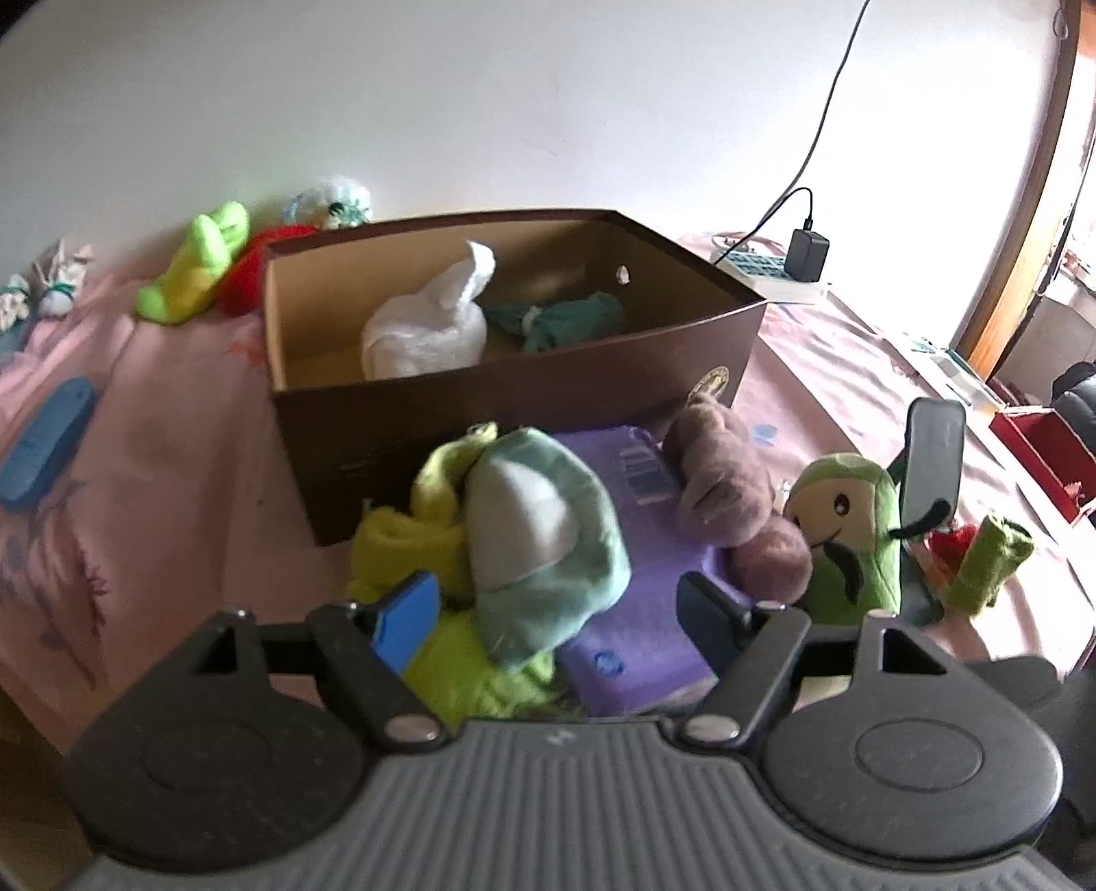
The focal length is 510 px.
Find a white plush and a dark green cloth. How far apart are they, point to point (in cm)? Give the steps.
White plush: at (332, 199), depth: about 50.3 cm
Dark green cloth: at (562, 318), depth: about 40.0 cm
Gap in the image plane: about 33.3 cm
Depth gap = 50.3 - 40.0 = 10.3 cm
Straight-line distance = sqrt(gap in the image plane^2 + depth gap^2) = sqrt(33.3^2 + 10.3^2) = 34.9 cm
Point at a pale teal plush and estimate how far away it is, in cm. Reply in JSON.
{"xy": [540, 528], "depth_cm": 19.4}
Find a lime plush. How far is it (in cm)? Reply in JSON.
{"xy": [195, 268], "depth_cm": 40.2}
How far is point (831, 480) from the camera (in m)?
0.264
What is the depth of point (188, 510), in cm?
28.0
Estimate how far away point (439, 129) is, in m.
0.544
